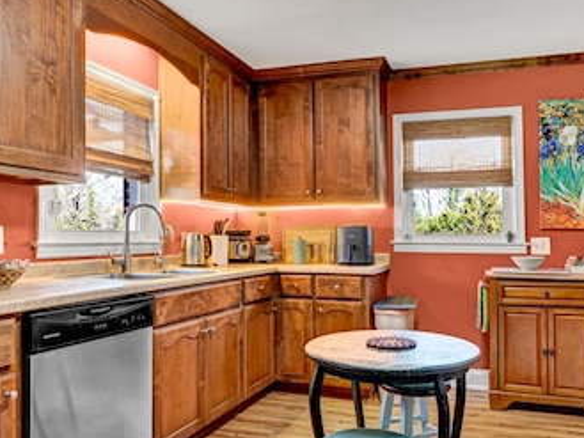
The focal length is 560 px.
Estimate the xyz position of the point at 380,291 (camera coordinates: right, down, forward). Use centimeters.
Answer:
(71, 57, 438)

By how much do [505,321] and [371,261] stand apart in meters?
1.07

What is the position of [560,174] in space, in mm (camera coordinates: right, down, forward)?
(1995, -332, 4059)

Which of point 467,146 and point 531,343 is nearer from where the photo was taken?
point 531,343

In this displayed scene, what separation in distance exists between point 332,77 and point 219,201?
1.34 m

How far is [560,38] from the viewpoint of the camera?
3707mm

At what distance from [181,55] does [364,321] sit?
2.17 metres

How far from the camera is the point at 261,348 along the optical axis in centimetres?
389

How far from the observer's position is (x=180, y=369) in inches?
115

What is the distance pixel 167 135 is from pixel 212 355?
5.01ft

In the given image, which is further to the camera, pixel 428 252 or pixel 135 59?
pixel 428 252

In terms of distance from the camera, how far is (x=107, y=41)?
11.0ft

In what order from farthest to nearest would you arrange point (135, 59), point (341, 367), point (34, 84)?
1. point (135, 59)
2. point (34, 84)
3. point (341, 367)

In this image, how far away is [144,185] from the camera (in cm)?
375

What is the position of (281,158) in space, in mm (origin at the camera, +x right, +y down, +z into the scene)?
(-82, -498, 4553)

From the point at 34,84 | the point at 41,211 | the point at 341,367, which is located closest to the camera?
the point at 341,367

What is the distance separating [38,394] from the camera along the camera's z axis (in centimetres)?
203

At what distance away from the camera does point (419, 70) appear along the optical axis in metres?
4.45

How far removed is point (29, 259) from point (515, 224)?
333 centimetres

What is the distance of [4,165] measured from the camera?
228 cm

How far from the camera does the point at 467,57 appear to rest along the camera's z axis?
4.18 metres

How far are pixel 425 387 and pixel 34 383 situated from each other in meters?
1.41

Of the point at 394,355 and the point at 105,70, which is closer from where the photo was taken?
the point at 394,355
